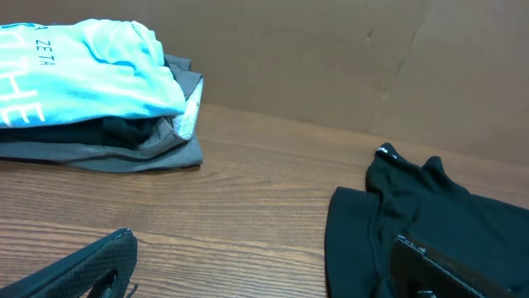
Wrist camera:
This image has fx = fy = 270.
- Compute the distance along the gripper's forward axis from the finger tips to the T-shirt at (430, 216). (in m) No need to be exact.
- about 0.27m
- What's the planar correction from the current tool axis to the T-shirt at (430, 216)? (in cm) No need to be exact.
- 26cm right and 21cm down
